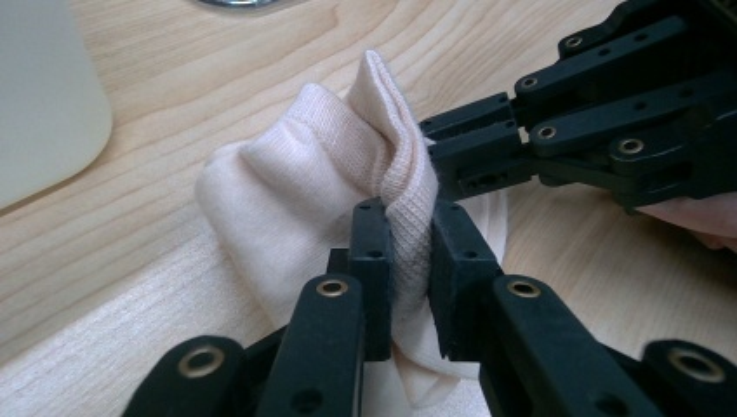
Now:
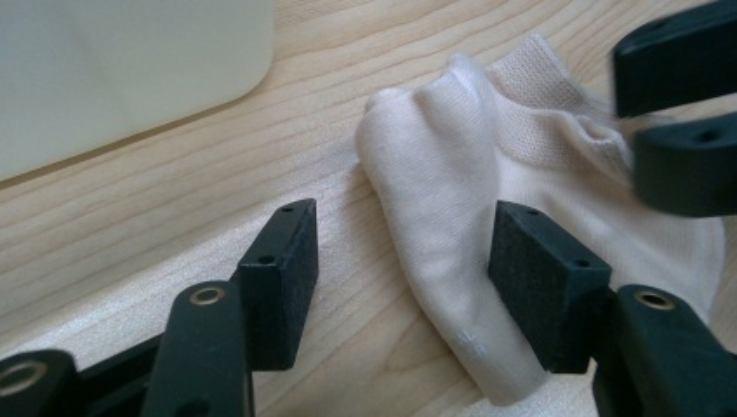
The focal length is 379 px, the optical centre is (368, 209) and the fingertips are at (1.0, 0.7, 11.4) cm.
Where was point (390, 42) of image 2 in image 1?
[249, 89]
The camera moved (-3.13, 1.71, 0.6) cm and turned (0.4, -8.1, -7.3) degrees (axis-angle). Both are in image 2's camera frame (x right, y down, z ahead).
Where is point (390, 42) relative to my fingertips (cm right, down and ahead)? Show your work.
In image 1: (249, 89)
Lens distortion: small
Corrected for the turn = (249, 89) rotated by (-0.4, 8.1, 7.3) degrees = (321, 85)
Parallax in x = 321 - 390 = -69 px
Pixels from centre = 321 - 368 = -47 px
Depth = (focal length * move right - pixels from centre * move ahead) / parallax = (379 * (-3.13) - (-47) * 0.6) / (-69) = (-1186.27 - (-28.2)) / (-69) = -1158.07 / (-69) = 16.8 cm
Right of the camera = (x - centre x) * depth / focal length = (390 - 368) * 16.8 / 379 = 1.0 cm
Down from the camera = (y - centre y) * depth / focal length = (42 - 209) * 16.8 / 379 = -7.4 cm
From the fingertips = (right, down, depth) - fingertips = (1.0, -7.4, 16.8) - (1.0, 0.7, 11.4) = (0.0, -8.1, 5.4) cm
Between the fingers? no
